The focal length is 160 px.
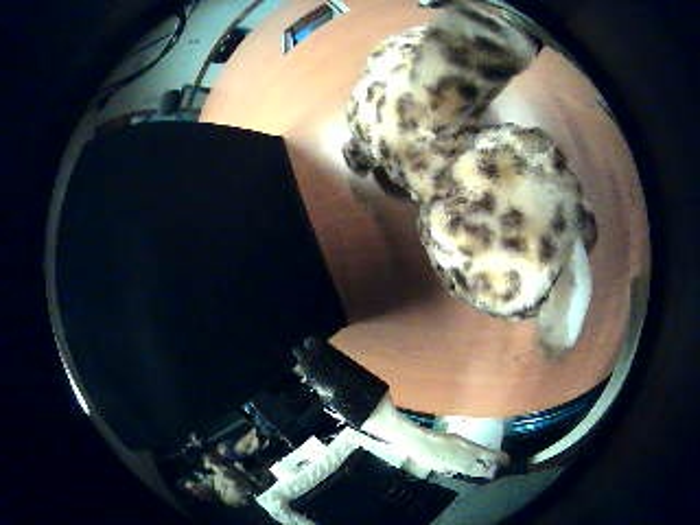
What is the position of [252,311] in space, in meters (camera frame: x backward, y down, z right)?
(-0.112, 0.041, -0.072)

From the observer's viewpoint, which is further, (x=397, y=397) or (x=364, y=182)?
(x=397, y=397)

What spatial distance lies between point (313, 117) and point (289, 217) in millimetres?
125

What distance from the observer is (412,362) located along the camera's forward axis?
0.15 m

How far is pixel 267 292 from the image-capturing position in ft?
0.41

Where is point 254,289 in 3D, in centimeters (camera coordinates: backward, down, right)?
(-11.8, 2.5, -7.2)

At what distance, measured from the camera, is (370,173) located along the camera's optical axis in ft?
0.44

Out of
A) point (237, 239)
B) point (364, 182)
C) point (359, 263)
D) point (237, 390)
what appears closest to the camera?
point (237, 390)

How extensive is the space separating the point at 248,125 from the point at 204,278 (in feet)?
1.09

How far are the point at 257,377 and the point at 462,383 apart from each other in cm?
19.2

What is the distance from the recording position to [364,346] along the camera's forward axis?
0.600 ft

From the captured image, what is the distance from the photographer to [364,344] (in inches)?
7.17

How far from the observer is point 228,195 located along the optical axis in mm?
118

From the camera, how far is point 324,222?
176 millimetres

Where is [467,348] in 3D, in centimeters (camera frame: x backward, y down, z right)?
(-11.4, 8.1, 10.7)

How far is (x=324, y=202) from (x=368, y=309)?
0.404 feet

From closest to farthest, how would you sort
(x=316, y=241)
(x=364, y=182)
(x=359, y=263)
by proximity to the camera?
(x=364, y=182), (x=359, y=263), (x=316, y=241)

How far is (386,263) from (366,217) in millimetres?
45

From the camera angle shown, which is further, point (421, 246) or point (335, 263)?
point (335, 263)

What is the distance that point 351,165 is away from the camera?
101mm

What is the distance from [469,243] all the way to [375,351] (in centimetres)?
17.3

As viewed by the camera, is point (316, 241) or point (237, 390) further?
point (316, 241)

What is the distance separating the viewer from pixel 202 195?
0.10m
